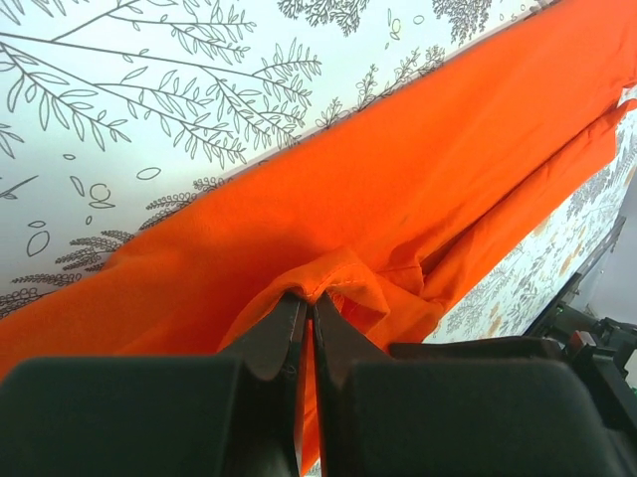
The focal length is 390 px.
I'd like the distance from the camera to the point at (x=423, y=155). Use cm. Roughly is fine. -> approx. 22 cm
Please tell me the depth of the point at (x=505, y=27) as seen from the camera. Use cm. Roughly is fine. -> approx. 24 cm
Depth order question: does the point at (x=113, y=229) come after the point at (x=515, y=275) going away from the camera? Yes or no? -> no
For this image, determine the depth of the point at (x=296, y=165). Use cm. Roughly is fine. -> approx. 17 cm
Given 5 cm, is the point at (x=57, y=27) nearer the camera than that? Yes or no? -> no
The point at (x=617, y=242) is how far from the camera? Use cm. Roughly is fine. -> approx. 80 cm
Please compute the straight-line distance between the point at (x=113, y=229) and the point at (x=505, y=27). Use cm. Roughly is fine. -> approx. 25 cm
